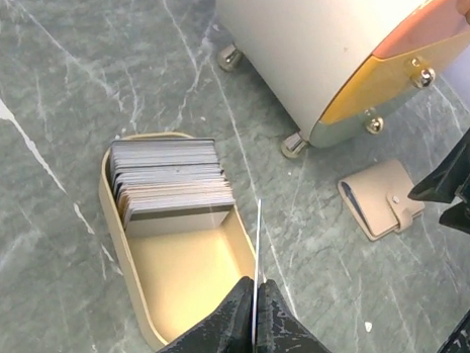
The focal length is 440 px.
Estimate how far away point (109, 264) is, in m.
0.357
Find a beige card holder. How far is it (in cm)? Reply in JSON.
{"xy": [376, 188], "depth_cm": 50.7}
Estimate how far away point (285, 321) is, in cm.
10.3
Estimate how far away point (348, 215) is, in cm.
49.2
